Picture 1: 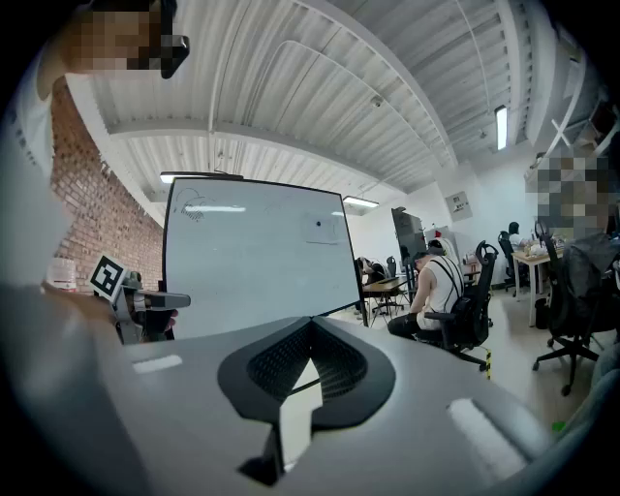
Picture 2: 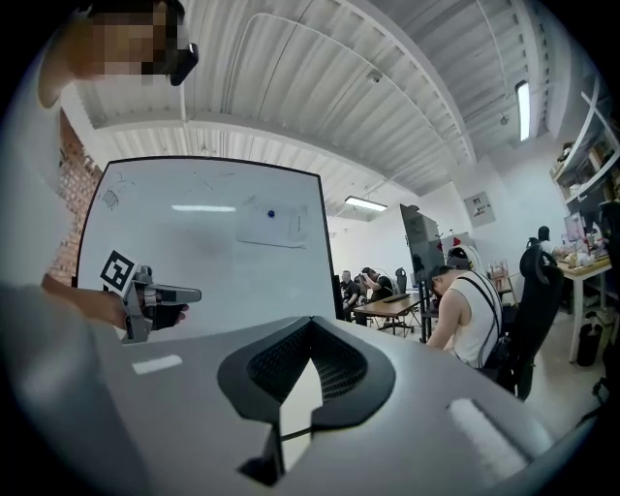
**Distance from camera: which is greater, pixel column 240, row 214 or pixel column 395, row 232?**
Pixel column 395, row 232

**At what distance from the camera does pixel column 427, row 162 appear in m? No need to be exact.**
1.99 m

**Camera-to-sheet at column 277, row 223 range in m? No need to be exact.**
0.62 m

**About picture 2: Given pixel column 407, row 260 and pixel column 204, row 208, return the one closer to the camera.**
Pixel column 204, row 208

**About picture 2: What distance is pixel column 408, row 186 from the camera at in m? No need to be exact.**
2.68 m

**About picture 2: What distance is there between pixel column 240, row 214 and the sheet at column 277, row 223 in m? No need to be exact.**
0.16 m

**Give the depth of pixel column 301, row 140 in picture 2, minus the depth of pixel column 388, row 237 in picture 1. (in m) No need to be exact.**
-2.01 m

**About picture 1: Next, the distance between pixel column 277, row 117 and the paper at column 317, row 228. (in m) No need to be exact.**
1.53 m

